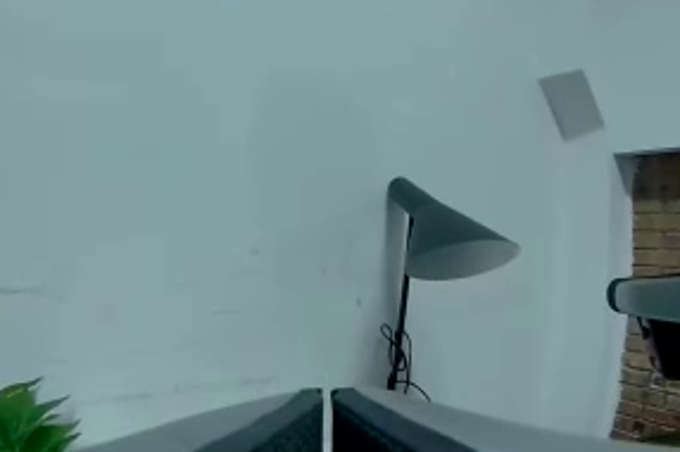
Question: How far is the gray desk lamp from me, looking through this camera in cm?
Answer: 40.6 cm

